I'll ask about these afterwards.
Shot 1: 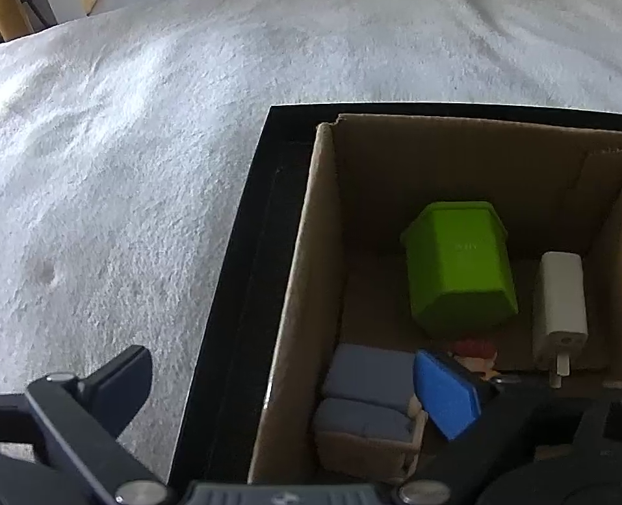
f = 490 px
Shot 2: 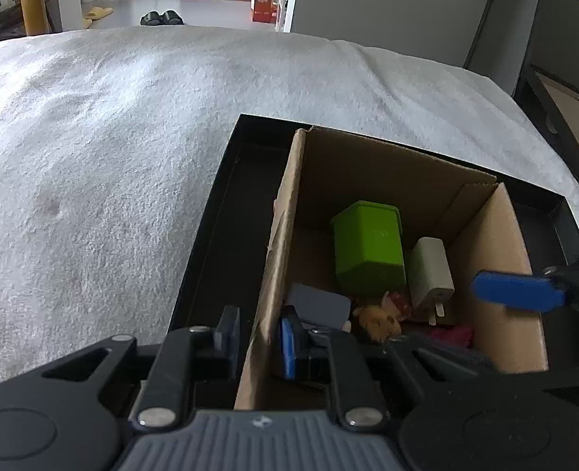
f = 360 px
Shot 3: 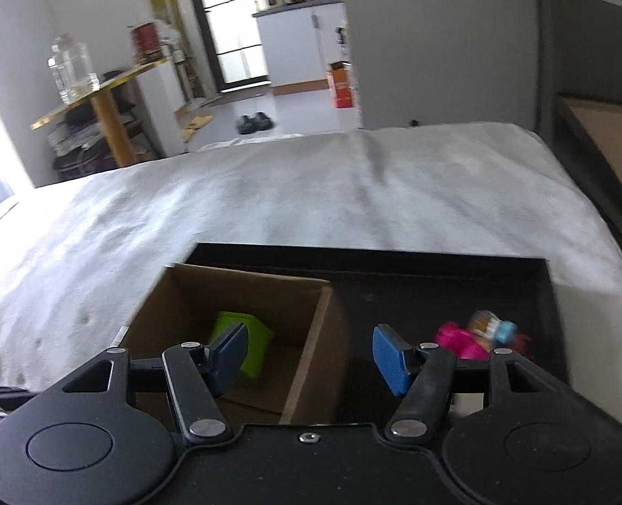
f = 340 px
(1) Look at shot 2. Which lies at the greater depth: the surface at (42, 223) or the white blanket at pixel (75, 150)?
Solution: The farther one is the white blanket at pixel (75, 150).
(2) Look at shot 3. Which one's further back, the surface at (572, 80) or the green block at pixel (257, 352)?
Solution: The surface at (572, 80), I'd say.
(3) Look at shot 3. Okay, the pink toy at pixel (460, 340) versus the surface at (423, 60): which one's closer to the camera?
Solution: Should be the pink toy at pixel (460, 340).
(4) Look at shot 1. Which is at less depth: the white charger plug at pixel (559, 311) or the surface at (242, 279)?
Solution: Going with the white charger plug at pixel (559, 311).
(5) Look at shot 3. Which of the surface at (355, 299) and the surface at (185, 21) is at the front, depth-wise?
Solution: Closer: the surface at (355, 299)
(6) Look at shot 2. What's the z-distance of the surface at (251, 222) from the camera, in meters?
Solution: 0.272 metres or so.
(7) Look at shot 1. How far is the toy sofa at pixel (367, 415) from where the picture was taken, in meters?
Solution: The toy sofa at pixel (367, 415) sits about 0.167 metres away.
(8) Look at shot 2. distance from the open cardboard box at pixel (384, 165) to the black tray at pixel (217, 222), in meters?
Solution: I'd say 0.129 metres.
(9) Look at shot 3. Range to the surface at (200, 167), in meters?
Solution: Looks like 0.688 metres.
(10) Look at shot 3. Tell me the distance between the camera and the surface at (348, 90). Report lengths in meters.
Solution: The depth is 1.947 metres.
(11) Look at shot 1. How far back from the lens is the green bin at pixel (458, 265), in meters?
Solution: Roughly 0.196 metres from the viewpoint.
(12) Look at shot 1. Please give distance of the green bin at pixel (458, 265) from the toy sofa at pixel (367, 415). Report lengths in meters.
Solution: roughly 0.073 metres
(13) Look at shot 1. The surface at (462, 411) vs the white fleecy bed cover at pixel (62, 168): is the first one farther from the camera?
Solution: Nope
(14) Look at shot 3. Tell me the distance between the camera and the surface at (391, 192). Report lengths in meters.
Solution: Approximately 0.479 metres.
